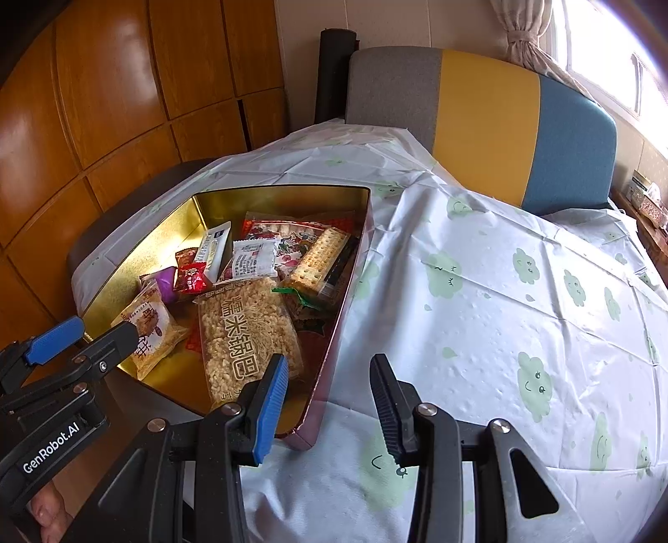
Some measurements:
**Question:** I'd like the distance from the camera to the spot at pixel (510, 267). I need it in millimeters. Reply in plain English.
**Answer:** The distance between the lens and the spot at pixel (510, 267) is 254 millimetres.

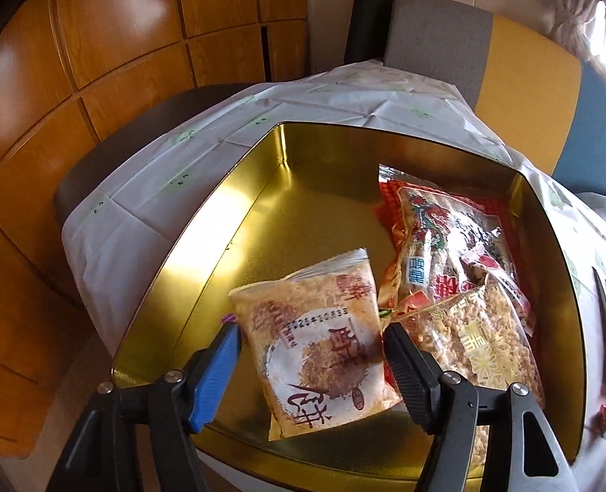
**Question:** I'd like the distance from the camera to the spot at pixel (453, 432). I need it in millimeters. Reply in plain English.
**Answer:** The distance between the lens and the spot at pixel (453, 432) is 44 millimetres.

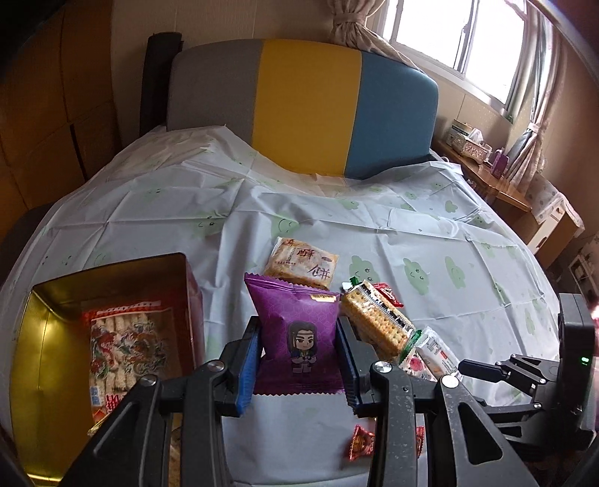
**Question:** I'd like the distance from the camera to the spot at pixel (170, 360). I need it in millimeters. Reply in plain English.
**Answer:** The distance between the lens and the spot at pixel (170, 360) is 181 millimetres.

